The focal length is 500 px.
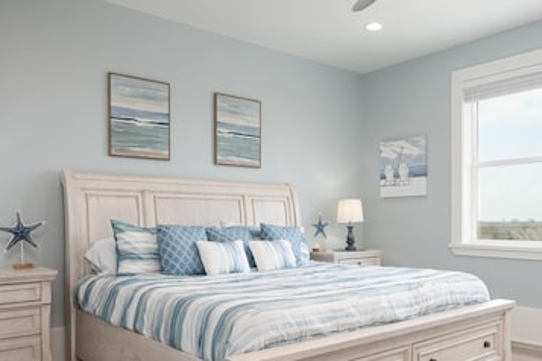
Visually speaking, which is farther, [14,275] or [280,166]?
[280,166]

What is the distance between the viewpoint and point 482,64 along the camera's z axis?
4.43m

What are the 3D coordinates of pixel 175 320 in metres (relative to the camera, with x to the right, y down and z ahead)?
(-0.44, 0.66, 2.36)

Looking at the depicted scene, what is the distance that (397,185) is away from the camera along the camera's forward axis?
5.18 meters

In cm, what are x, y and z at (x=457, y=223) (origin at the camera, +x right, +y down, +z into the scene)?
(179, 41, 455)

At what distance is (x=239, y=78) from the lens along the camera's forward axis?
188 inches

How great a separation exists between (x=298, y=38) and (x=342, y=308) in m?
3.09

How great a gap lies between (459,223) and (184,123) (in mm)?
2661

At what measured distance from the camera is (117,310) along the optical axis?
9.63 feet

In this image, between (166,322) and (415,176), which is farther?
(415,176)

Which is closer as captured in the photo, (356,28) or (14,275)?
(14,275)

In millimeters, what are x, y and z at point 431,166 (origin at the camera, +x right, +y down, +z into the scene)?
(1619, -144, 4854)

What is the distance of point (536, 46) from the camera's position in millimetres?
4023

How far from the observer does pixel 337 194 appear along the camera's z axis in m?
5.42

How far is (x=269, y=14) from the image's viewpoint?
4174 millimetres

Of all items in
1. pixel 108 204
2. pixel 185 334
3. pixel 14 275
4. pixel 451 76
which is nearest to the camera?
pixel 185 334

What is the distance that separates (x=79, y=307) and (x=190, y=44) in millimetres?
2333

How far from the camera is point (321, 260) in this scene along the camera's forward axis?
477 centimetres

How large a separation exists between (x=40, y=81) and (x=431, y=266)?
3669mm

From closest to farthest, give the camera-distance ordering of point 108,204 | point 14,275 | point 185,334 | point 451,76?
point 185,334, point 14,275, point 108,204, point 451,76

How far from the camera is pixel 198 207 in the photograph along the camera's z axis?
4.24m

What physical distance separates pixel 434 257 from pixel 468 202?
0.63 m

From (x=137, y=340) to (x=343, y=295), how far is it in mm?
1135
